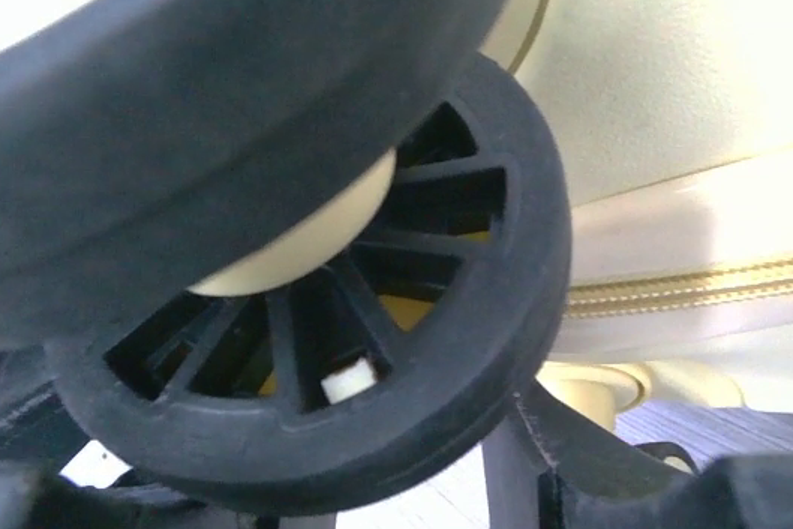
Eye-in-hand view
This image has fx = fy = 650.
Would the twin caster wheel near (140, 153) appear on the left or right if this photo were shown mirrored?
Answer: right
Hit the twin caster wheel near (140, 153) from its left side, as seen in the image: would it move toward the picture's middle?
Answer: yes
